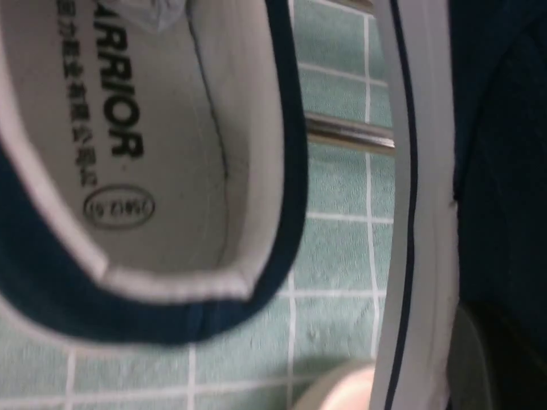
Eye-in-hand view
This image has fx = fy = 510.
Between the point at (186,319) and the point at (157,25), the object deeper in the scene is the point at (157,25).
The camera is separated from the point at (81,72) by 4.9 inches.
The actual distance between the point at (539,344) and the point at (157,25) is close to 4.5 inches.
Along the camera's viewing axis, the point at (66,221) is 3.1 inches out.
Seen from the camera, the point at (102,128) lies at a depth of 4.9 inches.
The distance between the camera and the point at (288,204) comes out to 4.0 inches.
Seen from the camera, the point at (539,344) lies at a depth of 3.7 inches.
